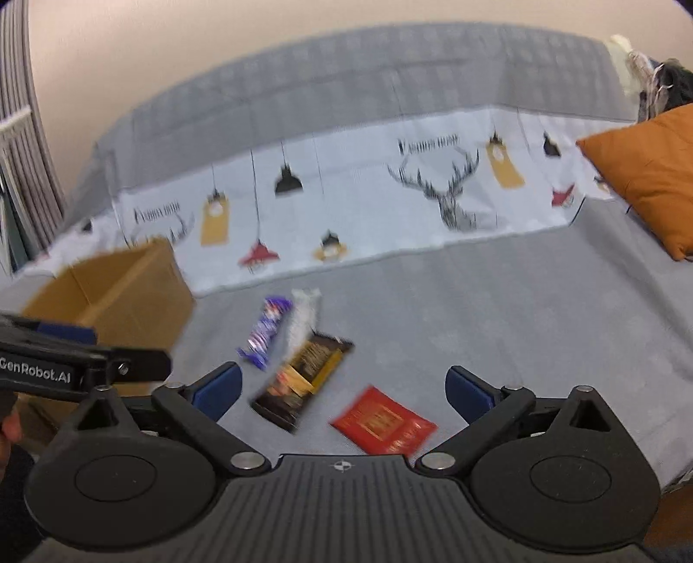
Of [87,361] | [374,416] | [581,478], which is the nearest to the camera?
[581,478]

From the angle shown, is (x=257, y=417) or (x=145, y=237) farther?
(x=145, y=237)

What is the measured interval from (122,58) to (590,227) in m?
1.295

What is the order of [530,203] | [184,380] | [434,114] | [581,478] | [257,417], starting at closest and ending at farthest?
1. [581,478]
2. [257,417]
3. [184,380]
4. [530,203]
5. [434,114]

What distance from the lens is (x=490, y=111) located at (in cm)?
57.0

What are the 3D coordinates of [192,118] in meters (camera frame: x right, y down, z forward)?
(-0.358, -0.407, 0.620)

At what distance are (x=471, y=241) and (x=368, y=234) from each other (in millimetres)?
180

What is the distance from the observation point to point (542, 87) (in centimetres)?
55.8

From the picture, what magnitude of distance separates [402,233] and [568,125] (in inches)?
21.65

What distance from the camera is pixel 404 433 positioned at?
9.72 inches

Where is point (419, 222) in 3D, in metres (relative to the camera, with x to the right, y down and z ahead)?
(0.131, -0.123, 0.557)

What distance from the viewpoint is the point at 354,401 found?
295 mm

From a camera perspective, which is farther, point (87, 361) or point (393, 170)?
point (393, 170)

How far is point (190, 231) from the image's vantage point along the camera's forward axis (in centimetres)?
63.3

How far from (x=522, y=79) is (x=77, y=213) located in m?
1.218

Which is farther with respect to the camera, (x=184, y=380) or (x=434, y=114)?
(x=434, y=114)

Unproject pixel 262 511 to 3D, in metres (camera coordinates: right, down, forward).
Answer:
(-0.014, 0.036, 0.043)

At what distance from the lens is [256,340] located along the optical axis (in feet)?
1.233

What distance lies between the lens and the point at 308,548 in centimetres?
3.6

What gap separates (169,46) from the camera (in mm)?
633

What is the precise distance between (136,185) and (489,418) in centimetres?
83.6

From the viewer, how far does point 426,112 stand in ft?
1.926

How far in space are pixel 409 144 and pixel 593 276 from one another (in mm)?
425
